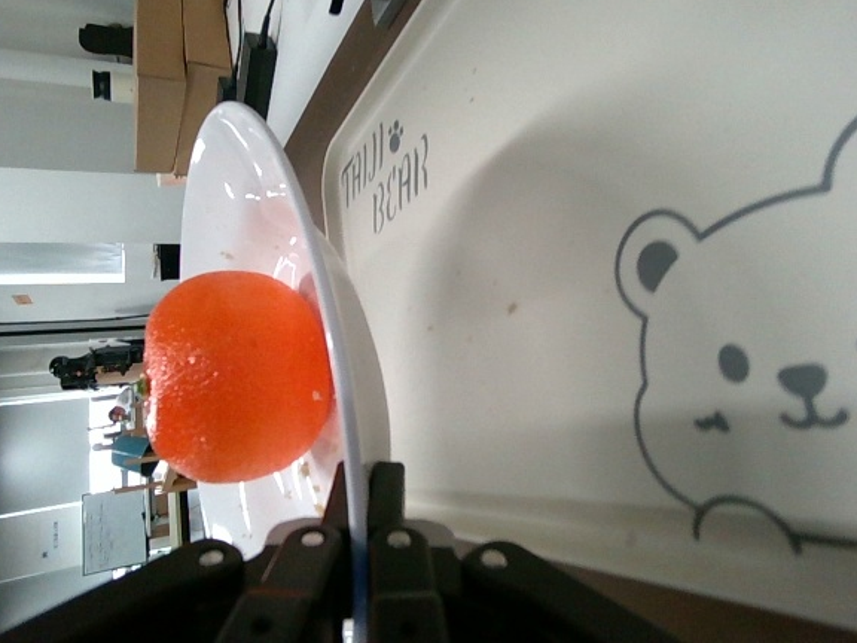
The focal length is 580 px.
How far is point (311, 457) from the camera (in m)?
0.222
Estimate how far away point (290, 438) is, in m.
0.187
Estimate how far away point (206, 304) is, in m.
0.184
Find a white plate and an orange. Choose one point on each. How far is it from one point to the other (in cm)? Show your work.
White plate: pixel (247, 222), depth: about 24.4 cm
Orange: pixel (237, 371), depth: about 17.6 cm
Gap in the image plane: about 5.6 cm
Depth gap = 24.4 - 17.6 = 6.8 cm
Total distance = sqrt(gap in the image plane^2 + depth gap^2) = sqrt(5.6^2 + 6.8^2) = 8.8 cm
